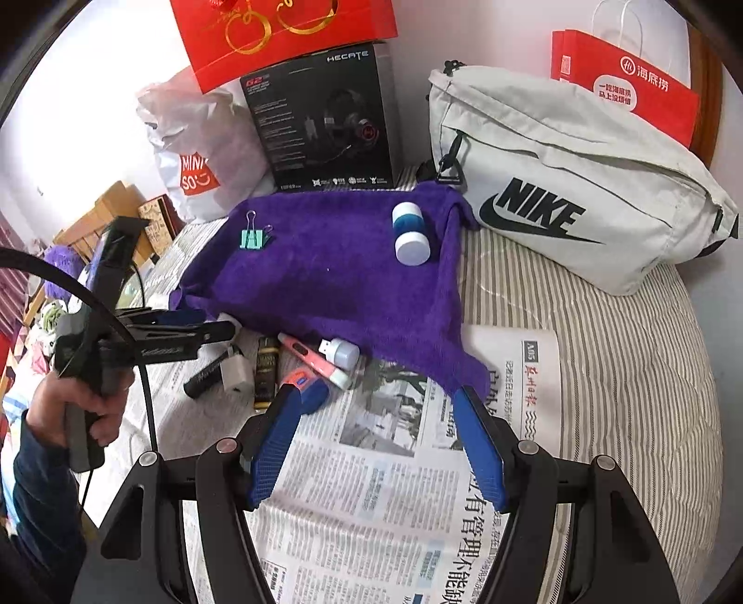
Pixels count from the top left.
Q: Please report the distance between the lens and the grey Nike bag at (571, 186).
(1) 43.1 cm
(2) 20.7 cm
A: 2
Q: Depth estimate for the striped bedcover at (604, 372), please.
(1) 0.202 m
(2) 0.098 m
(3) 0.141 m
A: 1
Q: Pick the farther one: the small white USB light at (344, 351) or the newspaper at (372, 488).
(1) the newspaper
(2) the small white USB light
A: 2
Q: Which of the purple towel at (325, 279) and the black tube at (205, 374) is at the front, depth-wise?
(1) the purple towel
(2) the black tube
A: 2
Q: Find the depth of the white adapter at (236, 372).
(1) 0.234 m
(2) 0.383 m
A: 1
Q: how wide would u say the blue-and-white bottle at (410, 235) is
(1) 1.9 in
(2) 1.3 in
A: 2
